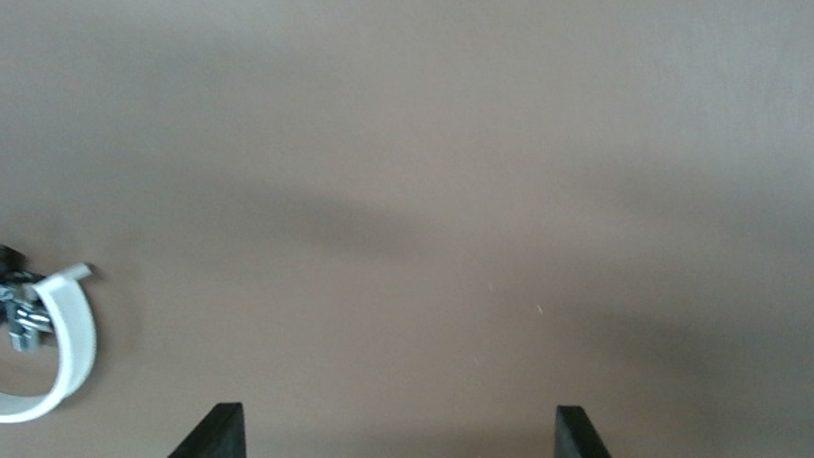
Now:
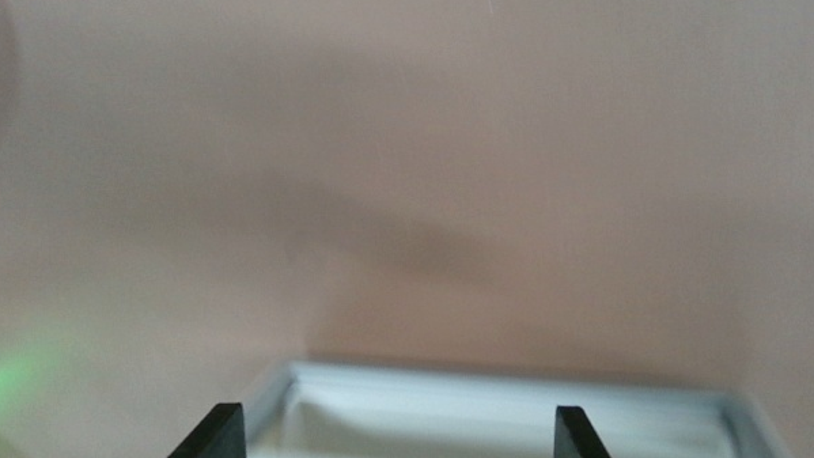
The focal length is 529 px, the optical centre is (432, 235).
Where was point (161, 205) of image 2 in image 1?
[268, 447]
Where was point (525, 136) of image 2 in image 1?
[569, 397]
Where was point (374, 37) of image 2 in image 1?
[453, 334]
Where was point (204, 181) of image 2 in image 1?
[308, 429]
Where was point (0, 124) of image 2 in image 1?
[122, 389]
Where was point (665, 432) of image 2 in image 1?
out of view
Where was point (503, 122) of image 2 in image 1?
[553, 388]
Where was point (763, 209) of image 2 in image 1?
[742, 438]
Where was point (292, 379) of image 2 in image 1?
out of view
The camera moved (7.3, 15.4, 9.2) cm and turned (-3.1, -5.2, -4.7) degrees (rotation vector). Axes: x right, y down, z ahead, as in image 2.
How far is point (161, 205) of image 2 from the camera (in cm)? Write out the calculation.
Match in image 1: (268, 447)
Lens distortion: small
Without the rotation = (268, 447) rotated by (3.1, 5.2, 4.7) degrees = (307, 398)
Shift in y = 398 - 205 = 193 px
Pixels from centre = 398 - 235 = 163 px
Depth = (focal length × move down - pixels from centre × move ahead) / shift = (529 × 15.4 - 163 × 9.2) / 193 = (8146.6 - 1499.6) / 193 = 6647 / 193 = 34.4 cm
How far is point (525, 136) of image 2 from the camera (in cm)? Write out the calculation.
Match in image 1: (569, 397)
Lens distortion: small
Without the rotation = (569, 397) rotated by (3.1, 5.2, 4.7) degrees = (606, 383)
Shift in y = 383 - 136 = 247 px
Pixels from centre = 383 - 235 = 148 px
Depth = (focal length × move down - pixels from centre × move ahead) / shift = (529 × 15.4 - 148 × 9.2) / 247 = (8146.6 - 1361.6) / 247 = 6785 / 247 = 27.5 cm
